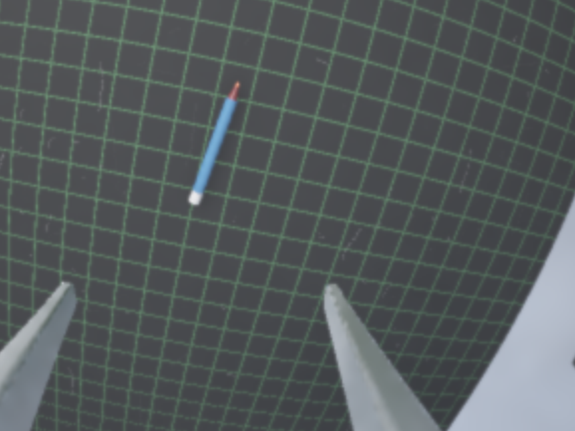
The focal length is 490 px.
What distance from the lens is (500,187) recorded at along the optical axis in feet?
1.195

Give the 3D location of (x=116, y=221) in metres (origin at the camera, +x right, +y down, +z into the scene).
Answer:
(-0.125, 0.005, 0.340)

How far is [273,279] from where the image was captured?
0.374 m

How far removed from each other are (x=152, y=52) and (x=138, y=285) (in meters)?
0.178

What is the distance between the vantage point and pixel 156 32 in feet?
0.949

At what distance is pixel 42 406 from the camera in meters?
0.410

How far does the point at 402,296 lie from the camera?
395 millimetres

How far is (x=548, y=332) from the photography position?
52.53 inches

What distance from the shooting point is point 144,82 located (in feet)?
0.989

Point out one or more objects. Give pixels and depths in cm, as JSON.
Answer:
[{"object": "pen", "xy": [213, 145], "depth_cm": 31.7}]

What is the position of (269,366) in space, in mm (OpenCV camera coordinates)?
(-14, 132, 411)

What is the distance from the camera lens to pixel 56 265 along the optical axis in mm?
349
